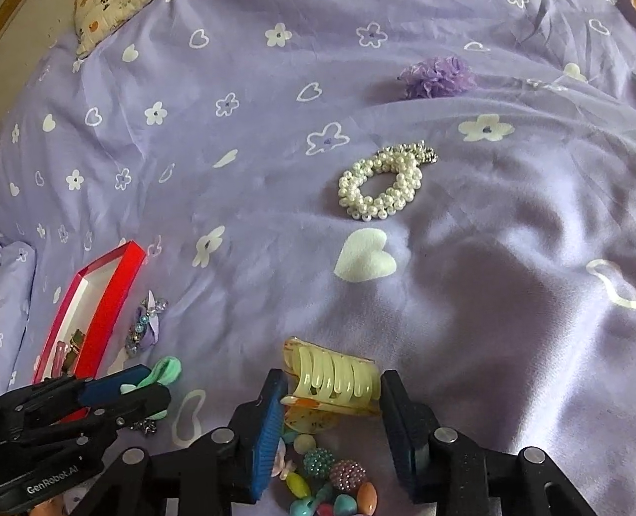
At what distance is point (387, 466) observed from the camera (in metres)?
0.09

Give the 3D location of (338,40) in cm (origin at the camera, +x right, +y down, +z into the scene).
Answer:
(2.6, -32.8, 37.4)

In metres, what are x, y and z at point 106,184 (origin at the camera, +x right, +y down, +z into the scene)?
(-0.415, -0.159, 0.488)

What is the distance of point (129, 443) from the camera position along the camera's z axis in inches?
6.25

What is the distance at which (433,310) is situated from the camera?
129 millimetres

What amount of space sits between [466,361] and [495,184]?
10.9 centimetres

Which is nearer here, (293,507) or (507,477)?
(507,477)

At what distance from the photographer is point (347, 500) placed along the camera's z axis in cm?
8.1

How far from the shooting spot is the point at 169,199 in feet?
1.26

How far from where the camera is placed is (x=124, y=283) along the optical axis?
31.8cm

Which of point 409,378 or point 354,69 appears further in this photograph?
point 354,69

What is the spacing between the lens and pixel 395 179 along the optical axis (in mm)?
198

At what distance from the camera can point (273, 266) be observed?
0.20 meters

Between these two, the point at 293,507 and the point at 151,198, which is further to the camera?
the point at 151,198

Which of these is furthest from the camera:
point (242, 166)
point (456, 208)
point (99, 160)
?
point (99, 160)

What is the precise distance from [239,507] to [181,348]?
0.416 ft

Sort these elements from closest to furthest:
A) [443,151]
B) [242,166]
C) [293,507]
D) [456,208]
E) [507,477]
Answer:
[507,477]
[293,507]
[456,208]
[443,151]
[242,166]

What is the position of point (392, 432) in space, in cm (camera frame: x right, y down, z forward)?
(2.4, 5.5, 8.3)

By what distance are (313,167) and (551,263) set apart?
0.20 m

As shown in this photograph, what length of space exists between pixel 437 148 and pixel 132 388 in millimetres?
275

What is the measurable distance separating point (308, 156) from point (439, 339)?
0.21 m

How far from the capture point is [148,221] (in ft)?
1.30

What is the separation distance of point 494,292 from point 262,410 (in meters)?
0.10
